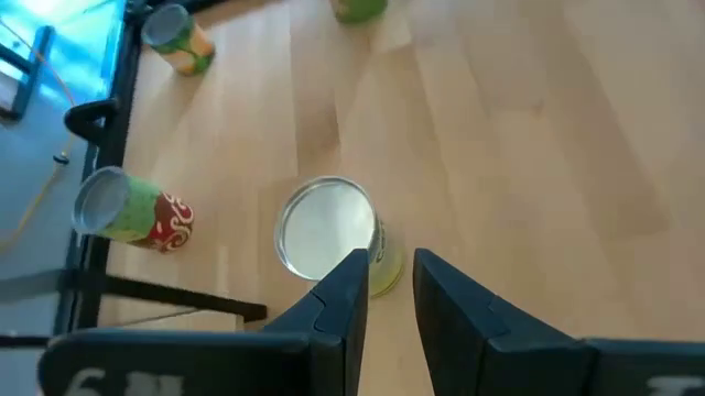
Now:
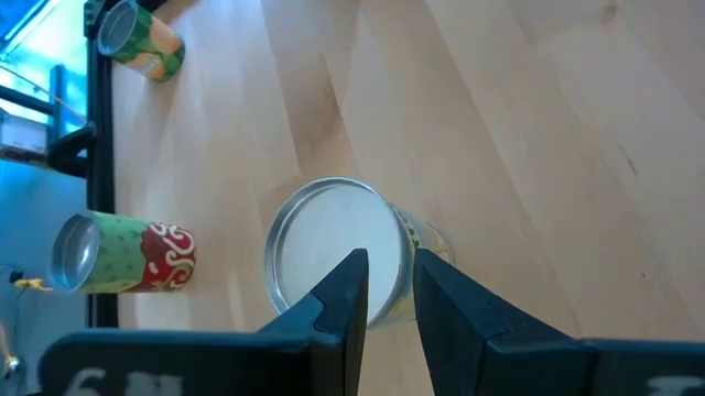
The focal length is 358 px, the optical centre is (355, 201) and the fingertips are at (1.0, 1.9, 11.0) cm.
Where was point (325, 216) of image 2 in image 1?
[324, 204]
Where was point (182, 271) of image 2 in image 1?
[179, 236]
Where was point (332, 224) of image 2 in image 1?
[328, 210]
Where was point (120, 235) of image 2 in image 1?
[143, 194]
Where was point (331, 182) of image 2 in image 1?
[332, 179]
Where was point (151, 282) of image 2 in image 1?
[154, 239]
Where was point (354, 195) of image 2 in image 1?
[347, 193]
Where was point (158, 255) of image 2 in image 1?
[165, 218]
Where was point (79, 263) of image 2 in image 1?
[101, 209]
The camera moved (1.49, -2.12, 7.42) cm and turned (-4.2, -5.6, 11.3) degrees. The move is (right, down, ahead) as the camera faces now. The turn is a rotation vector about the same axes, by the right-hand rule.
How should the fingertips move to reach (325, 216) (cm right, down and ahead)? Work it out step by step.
Same point in image 1: (324, 204)
Lens distortion: small
Without the rotation = (324, 204) rotated by (4.2, 5.6, -11.3) degrees = (357, 180)
Shift in y = 180 - 216 = -36 px
Pixels from centre = 180 - 201 = -21 px
Depth = (focal length * move down - pixels from centre * move ahead) / shift = (358 * (-2.12) - (-21) * 7.42) / (-36) = (-758.96 - (-155.82)) / (-36) = -603.14 / (-36) = 16.8 cm
Right of the camera = (x - centre x) * depth / focal length = (325 - 355) * 16.8 / 358 = -1.4 cm
Down from the camera = (y - centre y) * depth / focal length = (216 - 201) * 16.8 / 358 = 0.7 cm
From the fingertips = (right, down, depth) - fingertips = (-1.4, 0.7, 16.8) - (1.0, 1.9, 11.0) = (-2.4, -1.2, 5.8) cm
Between the fingers? no
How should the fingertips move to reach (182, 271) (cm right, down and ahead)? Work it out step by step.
Same point in image 1: (179, 236)
Lens distortion: small
Without the rotation = (179, 236) rotated by (4.2, 5.6, -11.3) degrees = (229, 238)
Shift in x = 229 - 182 = 47 px
Pixels from centre = 229 - 355 = -126 px
Depth = (focal length * move right - pixels from centre * move ahead) / shift = (358 * 1.49 - (-126) * 7.42) / 47 = (533.42 - (-934.92)) / 47 = 1468.34 / 47 = 31.2 cm
Right of the camera: about -15.3 cm
Down from the camera: about 6.2 cm
From the fingertips = (right, down, depth) - fingertips = (-15.3, 6.2, 31.2) - (1.0, 1.9, 11.0) = (-16.3, 4.3, 20.2) cm
Between the fingers? no
